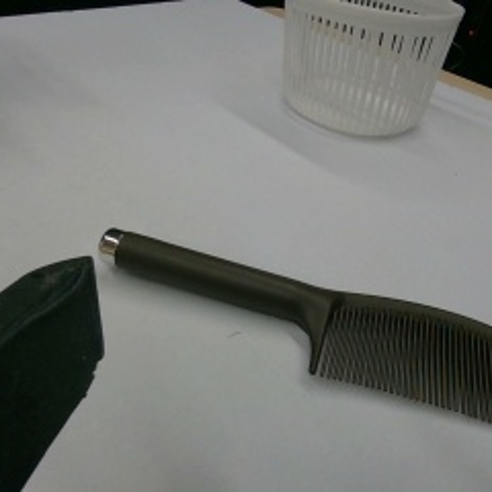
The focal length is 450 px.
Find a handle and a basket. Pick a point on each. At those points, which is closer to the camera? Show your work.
Handle: pixel (208, 275), depth ≈ 20.6 cm
Basket: pixel (367, 46), depth ≈ 30.8 cm
Comparison: 20.6 < 30.8
Answer: handle
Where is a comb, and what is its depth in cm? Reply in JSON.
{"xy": [400, 347], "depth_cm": 19.1}
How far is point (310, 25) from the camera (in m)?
0.327
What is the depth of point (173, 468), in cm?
15.7
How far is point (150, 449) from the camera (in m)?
0.161
